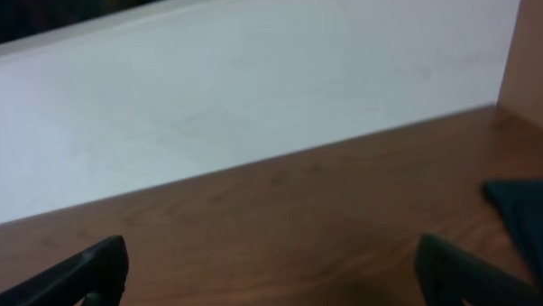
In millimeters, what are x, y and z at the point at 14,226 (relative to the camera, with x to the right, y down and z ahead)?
(-628, 179, 705)

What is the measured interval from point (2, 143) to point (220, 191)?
0.485m

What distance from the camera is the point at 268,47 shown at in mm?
574

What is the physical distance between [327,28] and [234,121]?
0.271 meters

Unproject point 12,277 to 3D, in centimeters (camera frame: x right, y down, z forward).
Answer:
(-50.6, 24.3, 56.4)

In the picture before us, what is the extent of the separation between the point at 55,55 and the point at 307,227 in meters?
0.566

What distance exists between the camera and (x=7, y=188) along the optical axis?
2.249 ft

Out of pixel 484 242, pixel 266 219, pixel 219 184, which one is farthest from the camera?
pixel 219 184

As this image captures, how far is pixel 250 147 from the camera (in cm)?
69.2

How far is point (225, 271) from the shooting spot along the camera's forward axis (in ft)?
1.554

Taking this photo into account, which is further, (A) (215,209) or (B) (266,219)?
(A) (215,209)

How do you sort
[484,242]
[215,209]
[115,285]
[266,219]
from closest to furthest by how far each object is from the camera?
[115,285] < [484,242] < [266,219] < [215,209]

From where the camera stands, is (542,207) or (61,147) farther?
(61,147)

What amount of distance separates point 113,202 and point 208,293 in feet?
1.289

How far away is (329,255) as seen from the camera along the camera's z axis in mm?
454

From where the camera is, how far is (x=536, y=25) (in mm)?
554

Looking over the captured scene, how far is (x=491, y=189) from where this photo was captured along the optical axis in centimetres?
46.8

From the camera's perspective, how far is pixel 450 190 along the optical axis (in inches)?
20.07

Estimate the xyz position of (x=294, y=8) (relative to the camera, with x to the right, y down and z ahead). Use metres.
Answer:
(0.043, -0.269, 0.543)

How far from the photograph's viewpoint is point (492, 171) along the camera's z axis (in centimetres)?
52.4

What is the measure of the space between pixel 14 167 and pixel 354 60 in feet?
2.600

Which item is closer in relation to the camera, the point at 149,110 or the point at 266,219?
the point at 266,219

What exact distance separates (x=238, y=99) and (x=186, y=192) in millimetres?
244
